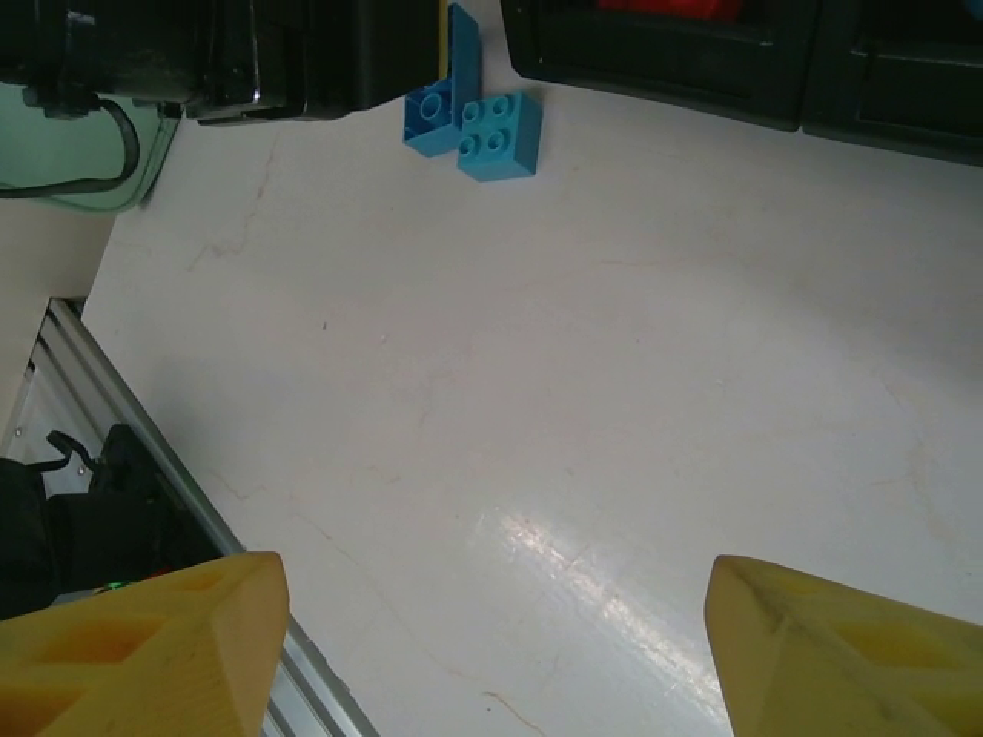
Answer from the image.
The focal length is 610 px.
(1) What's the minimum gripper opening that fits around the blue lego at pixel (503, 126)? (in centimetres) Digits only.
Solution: 3.4
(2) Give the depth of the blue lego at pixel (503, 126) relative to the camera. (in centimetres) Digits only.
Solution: 26.7
